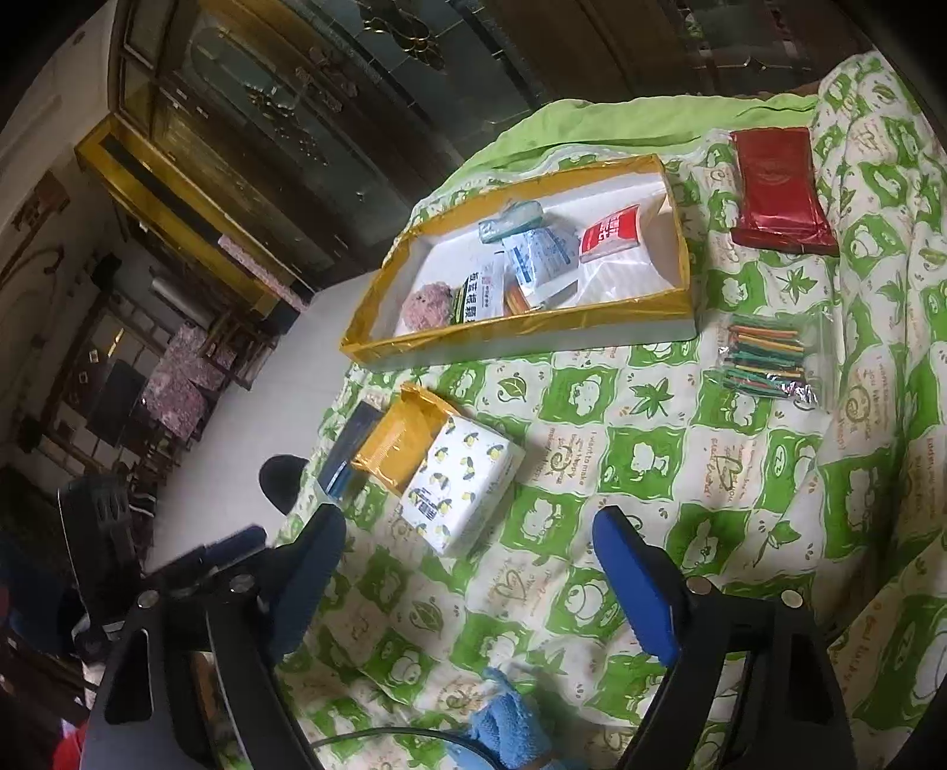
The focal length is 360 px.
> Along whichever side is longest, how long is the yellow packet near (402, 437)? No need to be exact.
72 millimeters end to end.
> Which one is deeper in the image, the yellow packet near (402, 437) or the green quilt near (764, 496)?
I'd go with the yellow packet.
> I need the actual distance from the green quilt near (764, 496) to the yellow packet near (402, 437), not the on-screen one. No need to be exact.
The distance is about 217 millimeters.
